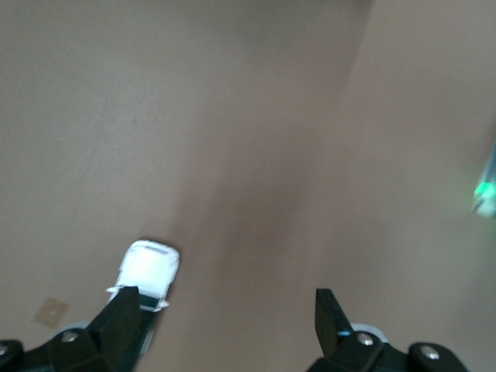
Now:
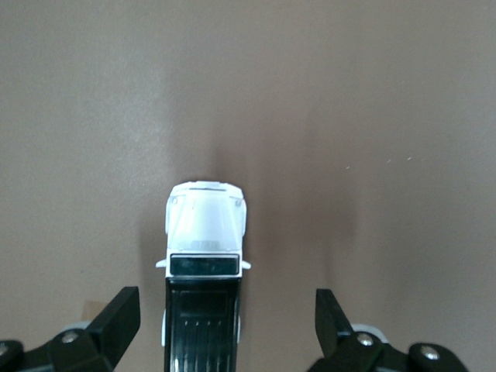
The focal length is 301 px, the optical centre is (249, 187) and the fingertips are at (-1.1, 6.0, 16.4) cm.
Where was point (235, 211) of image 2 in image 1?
[169, 268]
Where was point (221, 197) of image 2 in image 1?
[163, 257]
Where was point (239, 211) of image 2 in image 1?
[170, 269]
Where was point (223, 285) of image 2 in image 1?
[146, 313]
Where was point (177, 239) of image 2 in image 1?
[126, 276]
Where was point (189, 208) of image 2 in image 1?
[140, 259]
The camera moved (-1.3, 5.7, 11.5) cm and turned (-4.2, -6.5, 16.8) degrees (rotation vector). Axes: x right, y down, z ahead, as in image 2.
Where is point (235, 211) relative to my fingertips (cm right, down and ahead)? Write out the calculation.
In image 1: (169, 268)
Lens distortion: small
With the camera's turn undone = (169, 268) rotated by (4.2, 6.5, -16.8) degrees = (228, 258)
Shift in y = 258 - 211 = 47 px
Pixels from centre = 258 - 187 = 71 px
Depth = (focal length × move down - pixels from centre × move ahead) / shift = (301 × 5.7 - 71 × 11.5) / 47 = (1715.7 - 816.5) / 47 = 899.2 / 47 = 19.1 cm
Right of the camera = (x - centre x) × depth / focal length = (235 - 249) × 19.1 / 301 = -0.9 cm
Down from the camera = (y - centre y) × depth / focal length = (211 - 187) × 19.1 / 301 = 1.5 cm
Offset = (right, down, depth) - fingertips = (-0.9, 1.5, 19.1) - (-1.1, 6.0, 16.4) = (0.2, -4.5, 2.7) cm
Would closing now pinch that exact spot? no
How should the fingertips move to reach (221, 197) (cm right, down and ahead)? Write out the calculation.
In image 1: (163, 257)
Lens distortion: small
With the camera's turn undone = (163, 257) rotated by (4.2, 6.5, -16.8) degrees = (219, 249)
Shift in y = 249 - 197 = 52 px
Pixels from centre = 249 - 187 = 62 px
Depth = (focal length × move down - pixels from centre × move ahead) / shift = (301 × 5.7 - 62 × 11.5) / 52 = (1715.7 - 713) / 52 = 1002.7 / 52 = 19.3 cm
Right of the camera = (x - centre x) × depth / focal length = (221 - 249) × 19.3 / 301 = -1.8 cm
Down from the camera = (y - centre y) × depth / focal length = (197 - 187) × 19.3 / 301 = 0.6 cm
Offset = (right, down, depth) - fingertips = (-1.8, 0.6, 19.3) - (-1.1, 6.0, 16.4) = (-0.7, -5.4, 2.9) cm
Would closing now pinch that exact spot? no
